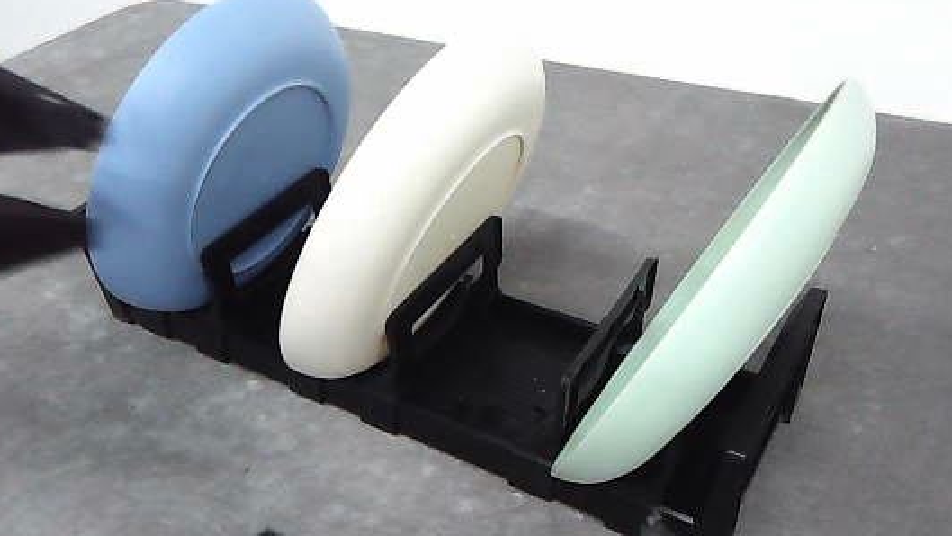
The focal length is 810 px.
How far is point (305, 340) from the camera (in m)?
0.362
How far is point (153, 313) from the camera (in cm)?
50.0
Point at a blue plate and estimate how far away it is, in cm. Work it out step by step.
Pixel: (234, 110)
Edge pixels: (94, 266), (328, 22)
Apparent size = sqrt((328 - 94)^2 + (266 - 22)^2) = 338 px
Physical size: about 17.7 cm
Depth = focal length * physical size / apparent size = 810 * 17.7 / 338 = 42.4 cm
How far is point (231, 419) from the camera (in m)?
0.451
